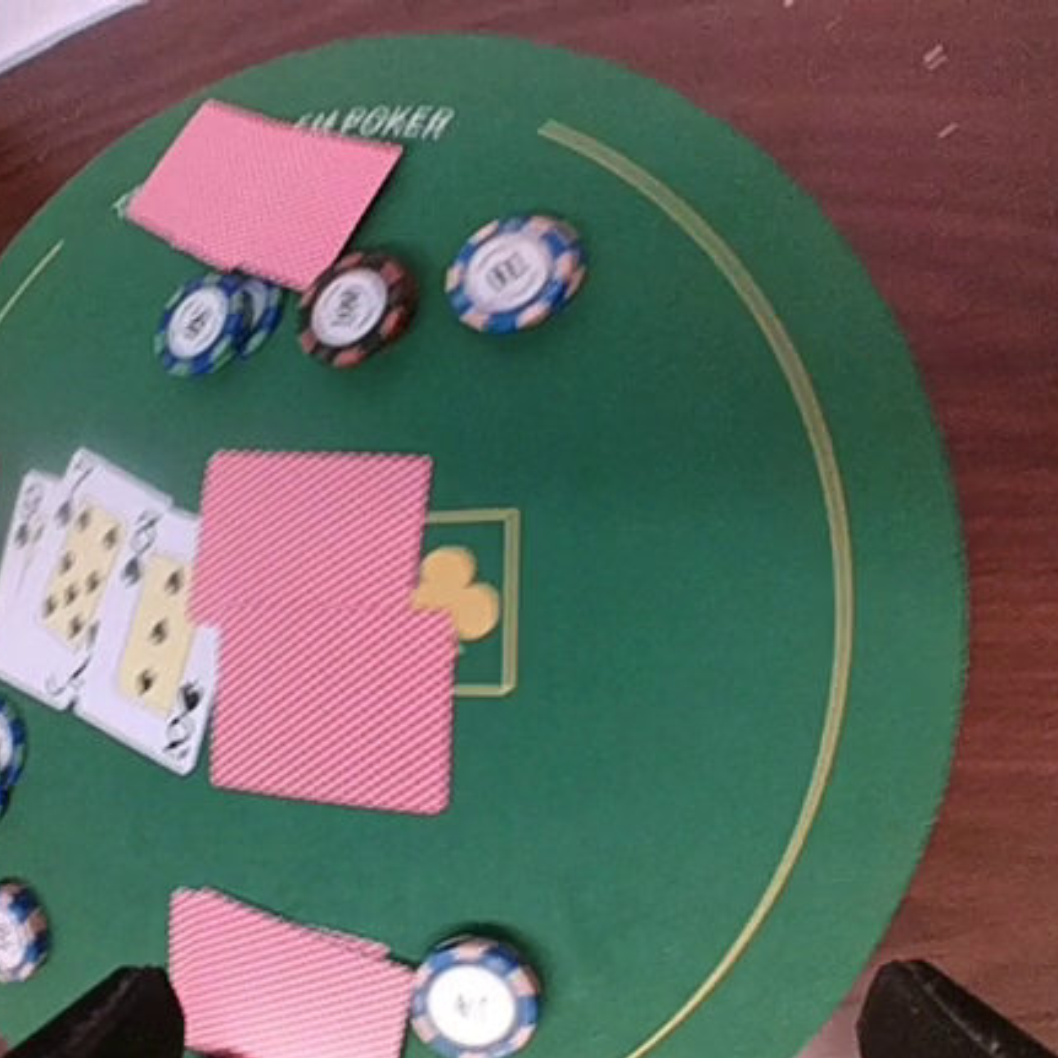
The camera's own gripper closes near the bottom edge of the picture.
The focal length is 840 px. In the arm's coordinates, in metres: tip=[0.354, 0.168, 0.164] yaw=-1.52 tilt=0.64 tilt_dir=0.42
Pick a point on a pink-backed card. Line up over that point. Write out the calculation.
Pink-backed card: pixel (256, 195)
Spot straight below the gripper: (658, 855)
Error right in the picture ~ -0.141 m
Error up in the picture ~ 0.245 m
Picture right, in the arm's axes = (cos(yaw), sin(yaw)) = (cos(-1.52), sin(-1.52)) = (0.051, -0.999)
Picture up, in the arm's axes = (-sin(yaw), cos(yaw)) = (0.999, 0.051)
Move = error right * picture right + error up * picture up = -0.141 * (0.051, -0.999) + 0.245 * (0.999, 0.051) = (0.238, 0.153) m
Goal = tip + move = (0.354, 0.168) + (0.238, 0.153) = (0.592, 0.321) m
Distance to move = sqrt(0.238**2 + 0.153**2) = 0.283 m
Lined up before moving (within 0.02 m)? 0.283 >= 0.02, so no
